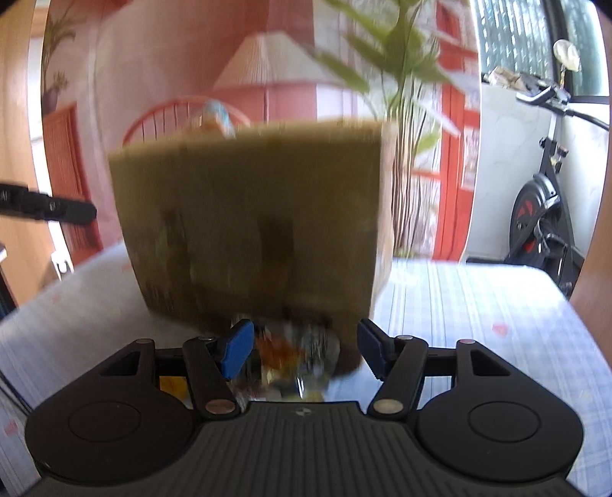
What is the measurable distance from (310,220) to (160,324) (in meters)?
0.257

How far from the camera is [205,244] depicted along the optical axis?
0.810 ft

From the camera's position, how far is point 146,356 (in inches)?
2.92

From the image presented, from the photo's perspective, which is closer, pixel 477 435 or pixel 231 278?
pixel 477 435

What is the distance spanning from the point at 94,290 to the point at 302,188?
0.432 metres

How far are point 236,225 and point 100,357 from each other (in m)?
0.247

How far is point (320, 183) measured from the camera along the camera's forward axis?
0.185 m

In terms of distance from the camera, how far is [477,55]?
1.461 ft

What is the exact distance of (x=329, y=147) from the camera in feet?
0.565

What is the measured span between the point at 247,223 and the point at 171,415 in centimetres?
18.1

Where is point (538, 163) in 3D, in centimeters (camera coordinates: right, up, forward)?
(129.7, 50.4, 111.2)

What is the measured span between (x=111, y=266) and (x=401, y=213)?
0.633 meters

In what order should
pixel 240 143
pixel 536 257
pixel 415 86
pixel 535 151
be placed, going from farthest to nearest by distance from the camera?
pixel 535 151 > pixel 536 257 > pixel 415 86 > pixel 240 143

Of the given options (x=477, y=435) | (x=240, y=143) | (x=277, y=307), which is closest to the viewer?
(x=477, y=435)

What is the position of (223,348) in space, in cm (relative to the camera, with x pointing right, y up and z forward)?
(-2.7, -3.2, 9.1)

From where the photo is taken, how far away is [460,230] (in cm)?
63.7

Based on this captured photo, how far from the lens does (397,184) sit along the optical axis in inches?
23.41

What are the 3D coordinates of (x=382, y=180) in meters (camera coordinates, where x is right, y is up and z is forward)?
(0.051, 0.048, 0.175)

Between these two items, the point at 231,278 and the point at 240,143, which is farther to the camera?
the point at 231,278

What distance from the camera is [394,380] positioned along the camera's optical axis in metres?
0.066

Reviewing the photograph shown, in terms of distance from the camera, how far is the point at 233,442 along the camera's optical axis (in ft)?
0.147

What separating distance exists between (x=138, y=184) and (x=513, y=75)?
177.3cm

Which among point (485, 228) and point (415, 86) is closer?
point (415, 86)
